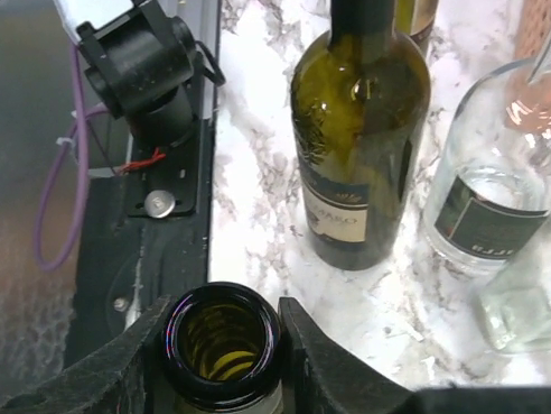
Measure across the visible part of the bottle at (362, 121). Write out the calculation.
True span ≈ 6.7 cm
Opposite edges: (292, 121), (422, 121)
Span in pixels = 422 − 292 = 130 px
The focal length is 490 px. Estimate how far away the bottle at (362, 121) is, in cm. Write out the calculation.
Distance from the camera = focal length × true span / span in pixels = 490 × 6.7 / 130 = 25.3 cm
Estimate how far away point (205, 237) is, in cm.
44.7
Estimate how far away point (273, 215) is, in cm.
44.4
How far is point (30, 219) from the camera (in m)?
0.485
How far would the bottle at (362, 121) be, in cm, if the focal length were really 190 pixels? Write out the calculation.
Distance from the camera = focal length × true span / span in pixels = 190 × 6.7 / 130 = 9.8 cm
